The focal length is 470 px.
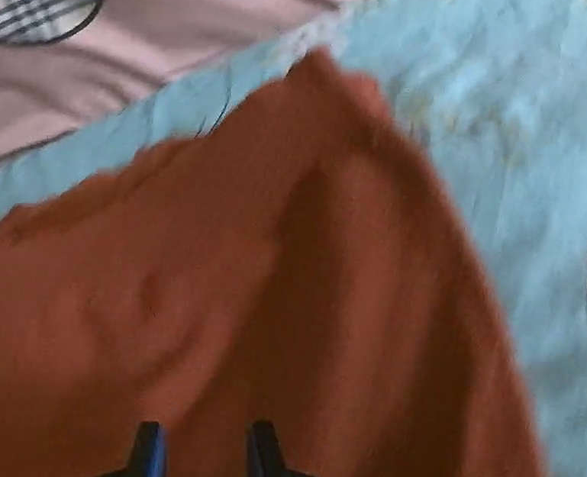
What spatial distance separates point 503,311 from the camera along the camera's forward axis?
0.534ft

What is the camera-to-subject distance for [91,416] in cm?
19.3

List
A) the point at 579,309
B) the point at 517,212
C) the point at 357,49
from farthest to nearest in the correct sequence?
the point at 357,49 > the point at 517,212 > the point at 579,309

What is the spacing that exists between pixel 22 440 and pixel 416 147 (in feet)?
0.77

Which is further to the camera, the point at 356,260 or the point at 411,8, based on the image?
the point at 411,8

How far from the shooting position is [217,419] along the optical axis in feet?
0.56

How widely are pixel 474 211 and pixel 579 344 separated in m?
0.07

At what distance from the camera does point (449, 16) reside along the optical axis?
29.8cm

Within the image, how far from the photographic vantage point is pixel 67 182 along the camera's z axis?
14.14 inches

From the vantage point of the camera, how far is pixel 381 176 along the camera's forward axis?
0.20 meters

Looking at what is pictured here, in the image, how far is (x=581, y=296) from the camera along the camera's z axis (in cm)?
15.1

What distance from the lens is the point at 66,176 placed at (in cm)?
36.5

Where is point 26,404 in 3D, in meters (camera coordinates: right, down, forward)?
(-0.140, 0.086, 0.208)

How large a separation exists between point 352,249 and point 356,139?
5.8cm

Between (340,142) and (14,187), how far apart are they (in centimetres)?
33.1

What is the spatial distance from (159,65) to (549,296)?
0.35m

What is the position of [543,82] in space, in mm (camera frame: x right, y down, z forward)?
(138, -88, 222)

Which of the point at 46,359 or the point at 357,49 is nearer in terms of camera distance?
the point at 46,359

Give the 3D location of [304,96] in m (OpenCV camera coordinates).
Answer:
(0.007, -0.073, 0.234)

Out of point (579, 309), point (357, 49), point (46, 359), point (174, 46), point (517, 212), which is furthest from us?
point (174, 46)

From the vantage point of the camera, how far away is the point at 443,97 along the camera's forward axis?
0.24 metres

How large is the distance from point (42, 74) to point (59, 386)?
0.971 ft

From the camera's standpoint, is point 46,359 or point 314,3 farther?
point 314,3
